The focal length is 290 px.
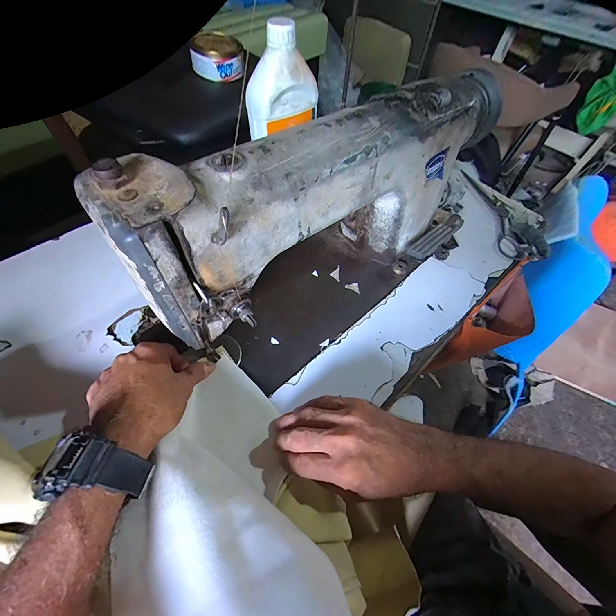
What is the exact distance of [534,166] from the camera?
191.8 centimetres

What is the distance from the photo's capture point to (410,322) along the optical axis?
40.5 centimetres

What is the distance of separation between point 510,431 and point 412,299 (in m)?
0.986

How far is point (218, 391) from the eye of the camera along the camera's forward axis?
13.51 inches

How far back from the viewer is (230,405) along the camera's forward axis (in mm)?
336

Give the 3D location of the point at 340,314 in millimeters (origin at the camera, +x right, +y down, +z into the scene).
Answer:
(46, 9, 414)

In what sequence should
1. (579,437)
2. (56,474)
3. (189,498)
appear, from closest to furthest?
(56,474), (189,498), (579,437)

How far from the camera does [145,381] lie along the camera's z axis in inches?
10.15

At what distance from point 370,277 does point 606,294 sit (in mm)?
1709

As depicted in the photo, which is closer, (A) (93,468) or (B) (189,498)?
(A) (93,468)

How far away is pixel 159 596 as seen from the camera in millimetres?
200

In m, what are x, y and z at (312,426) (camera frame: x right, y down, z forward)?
(0.005, 0.114, 0.280)

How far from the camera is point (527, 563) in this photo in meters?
0.517

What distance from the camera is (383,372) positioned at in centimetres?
36.7

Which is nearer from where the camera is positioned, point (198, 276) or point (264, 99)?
point (198, 276)

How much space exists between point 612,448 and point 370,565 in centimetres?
125.4

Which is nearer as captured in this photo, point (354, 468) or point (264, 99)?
point (354, 468)

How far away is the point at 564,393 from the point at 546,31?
1567 mm

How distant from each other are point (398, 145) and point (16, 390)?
49.5 centimetres

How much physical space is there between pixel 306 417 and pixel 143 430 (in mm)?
141

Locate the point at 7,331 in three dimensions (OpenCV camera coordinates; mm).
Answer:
(-397, 31, 382)

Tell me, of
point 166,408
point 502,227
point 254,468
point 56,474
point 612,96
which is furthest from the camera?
point 612,96

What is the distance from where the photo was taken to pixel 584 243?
839mm
